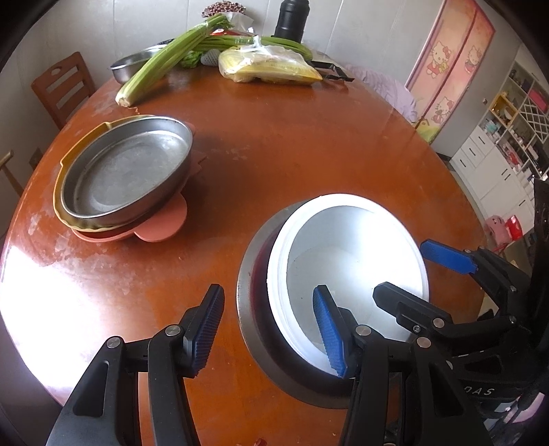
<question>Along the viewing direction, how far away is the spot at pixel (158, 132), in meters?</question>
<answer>0.188 m</answer>
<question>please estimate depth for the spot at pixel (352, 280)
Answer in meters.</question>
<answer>0.150 m</answer>
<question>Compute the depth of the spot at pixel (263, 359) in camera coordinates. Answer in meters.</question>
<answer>0.092 m</answer>
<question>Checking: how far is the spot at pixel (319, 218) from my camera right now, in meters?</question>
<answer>0.131 m</answer>
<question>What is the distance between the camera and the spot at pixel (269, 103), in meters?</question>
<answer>0.314 m</answer>
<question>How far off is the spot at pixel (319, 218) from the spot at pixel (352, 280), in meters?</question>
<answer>0.057 m</answer>
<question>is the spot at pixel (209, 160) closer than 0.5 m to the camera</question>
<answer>yes</answer>
